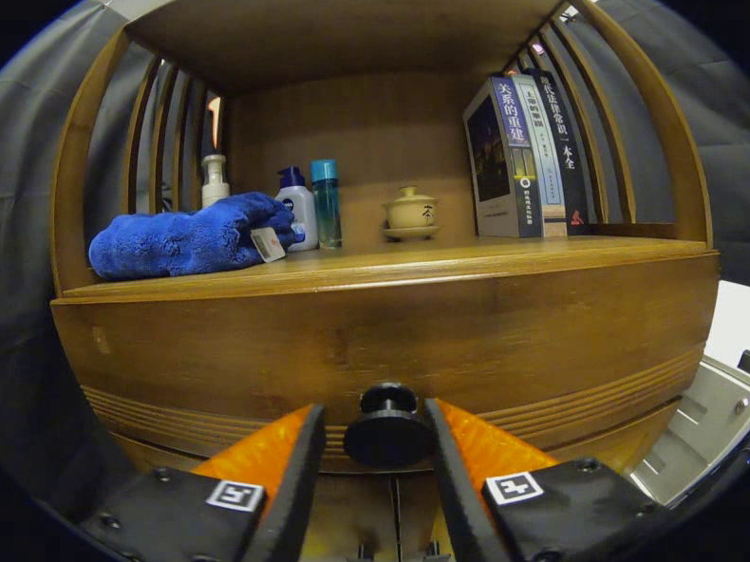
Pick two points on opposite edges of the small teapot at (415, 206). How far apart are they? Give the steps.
Actual span ~ 7.2 cm
Edge pixels: (385, 208), (435, 205)
Span in the image = sqrt((435 - 385)**2 + (208 - 205)**2) = 50 px
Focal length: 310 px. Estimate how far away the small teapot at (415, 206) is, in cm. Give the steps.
Distance = focal length * actual span / span in the image = 310 * 7.2 / 50 = 44.6 cm
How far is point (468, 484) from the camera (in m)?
0.074
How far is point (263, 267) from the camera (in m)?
0.220
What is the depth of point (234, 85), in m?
0.431
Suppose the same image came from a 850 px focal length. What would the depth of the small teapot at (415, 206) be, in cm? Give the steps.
Distance = focal length * actual span / span in the image = 850 * 7.2 / 50 = 122.4 cm
